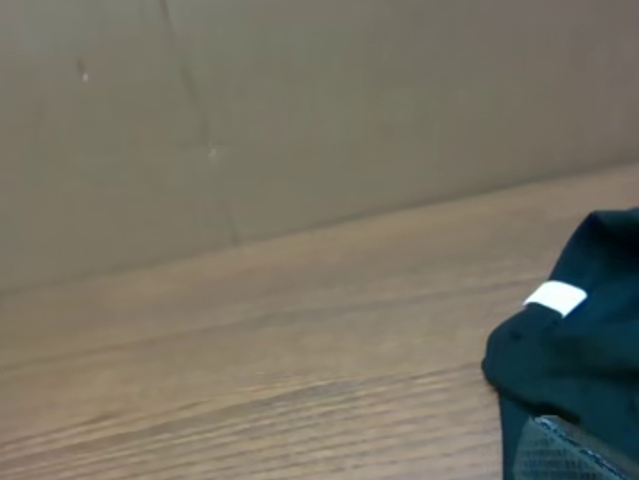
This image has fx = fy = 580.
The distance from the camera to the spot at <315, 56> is 55.8 cm.
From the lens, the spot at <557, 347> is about 36.5 cm away.
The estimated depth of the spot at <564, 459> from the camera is 8.8 cm.
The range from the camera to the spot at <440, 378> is 39.7 cm.
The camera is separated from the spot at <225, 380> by 44.0 cm.
